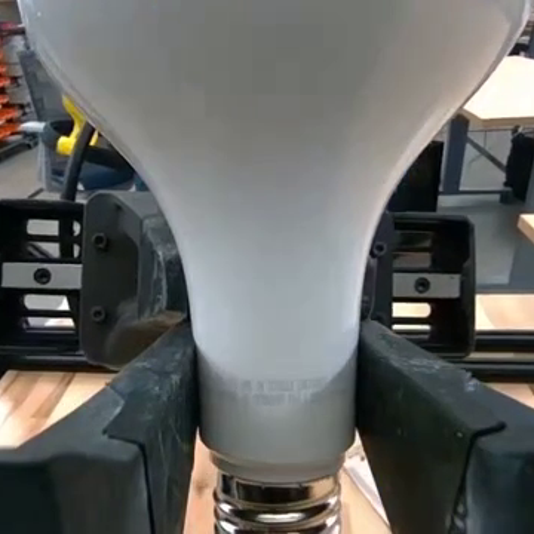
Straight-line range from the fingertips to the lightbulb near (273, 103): 5.8 centimeters.
